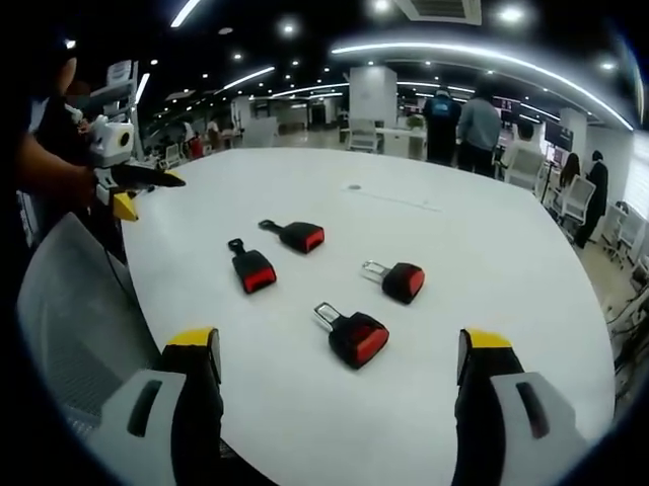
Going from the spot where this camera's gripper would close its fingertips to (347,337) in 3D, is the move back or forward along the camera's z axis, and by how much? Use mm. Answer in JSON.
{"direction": "forward", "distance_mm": 68}

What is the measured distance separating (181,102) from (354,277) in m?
7.245

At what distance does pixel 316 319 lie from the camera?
24.4 cm

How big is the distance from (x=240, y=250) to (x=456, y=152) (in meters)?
2.608

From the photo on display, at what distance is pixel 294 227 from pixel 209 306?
199 millimetres

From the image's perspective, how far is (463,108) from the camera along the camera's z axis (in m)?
1.745

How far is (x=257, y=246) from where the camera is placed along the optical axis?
381mm

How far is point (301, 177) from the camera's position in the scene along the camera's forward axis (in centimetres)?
76.2

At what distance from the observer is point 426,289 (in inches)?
10.84

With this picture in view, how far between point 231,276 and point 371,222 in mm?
295

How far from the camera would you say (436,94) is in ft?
6.923

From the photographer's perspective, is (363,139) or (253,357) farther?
(363,139)

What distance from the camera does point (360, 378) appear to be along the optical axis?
17.7 cm

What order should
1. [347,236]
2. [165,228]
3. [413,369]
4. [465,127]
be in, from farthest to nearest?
[465,127]
[165,228]
[347,236]
[413,369]

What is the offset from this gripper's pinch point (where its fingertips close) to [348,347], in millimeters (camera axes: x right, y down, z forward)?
(13, 41, 61)

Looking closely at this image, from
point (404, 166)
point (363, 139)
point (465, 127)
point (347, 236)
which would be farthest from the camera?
point (363, 139)

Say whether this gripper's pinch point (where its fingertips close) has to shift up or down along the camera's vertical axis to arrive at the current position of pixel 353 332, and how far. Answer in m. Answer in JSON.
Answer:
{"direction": "down", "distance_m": 0.029}

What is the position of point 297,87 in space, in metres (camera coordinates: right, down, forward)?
(-0.964, -4.557, 5.166)

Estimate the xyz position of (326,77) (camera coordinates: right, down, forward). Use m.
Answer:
(-0.115, -4.679, 4.860)

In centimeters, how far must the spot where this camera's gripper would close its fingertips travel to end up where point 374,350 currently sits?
9.1

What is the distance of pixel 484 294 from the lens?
0.826 feet

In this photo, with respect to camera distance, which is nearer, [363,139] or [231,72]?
[363,139]

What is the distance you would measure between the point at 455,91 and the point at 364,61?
8.514 feet

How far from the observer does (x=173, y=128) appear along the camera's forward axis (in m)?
4.231

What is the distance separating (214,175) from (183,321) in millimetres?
921

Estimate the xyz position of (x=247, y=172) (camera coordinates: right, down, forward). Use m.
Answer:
(-0.380, -0.314, 0.911)

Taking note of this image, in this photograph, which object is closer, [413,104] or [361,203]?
[361,203]
